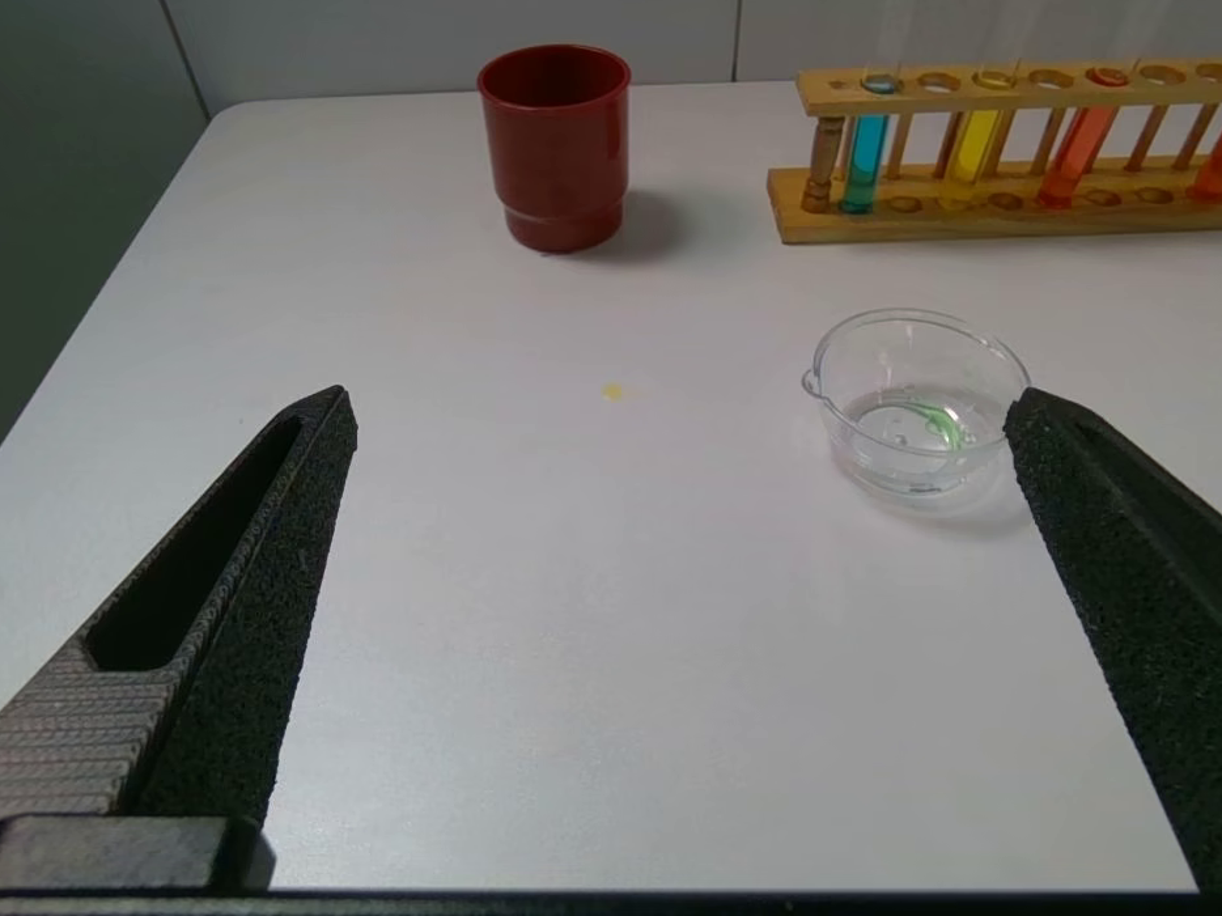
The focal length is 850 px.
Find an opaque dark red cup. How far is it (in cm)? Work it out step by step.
Location: (565, 191)
Edges: (554, 45), (554, 251)
Apparent span = 251 - 45 = 206 px
Physical span: about 11.6 cm
Distance = focal length * physical span / apparent span = 850 * 11.6 / 206 = 47.9 cm
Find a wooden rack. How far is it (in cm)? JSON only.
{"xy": [1129, 198], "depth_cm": 48.8}
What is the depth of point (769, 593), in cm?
32.8
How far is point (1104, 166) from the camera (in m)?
0.51
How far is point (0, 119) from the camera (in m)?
0.66
